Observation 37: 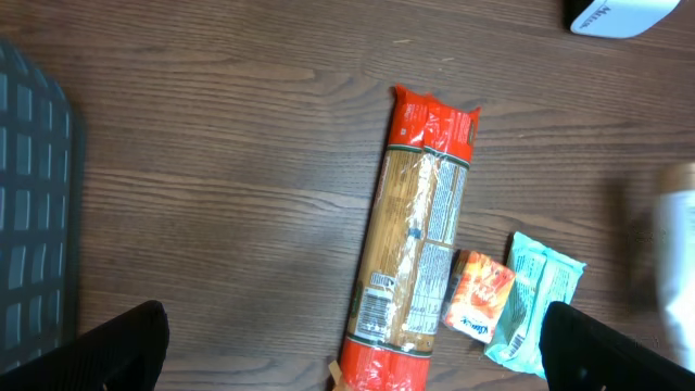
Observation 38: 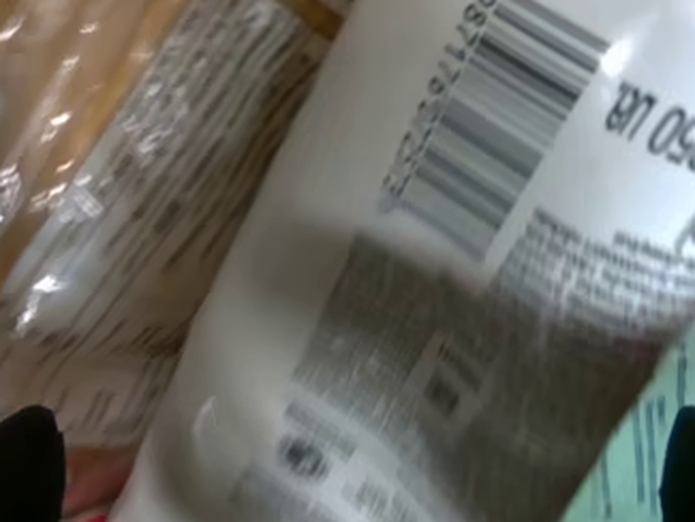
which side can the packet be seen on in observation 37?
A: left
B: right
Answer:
B
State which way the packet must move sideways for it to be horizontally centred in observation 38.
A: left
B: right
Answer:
A
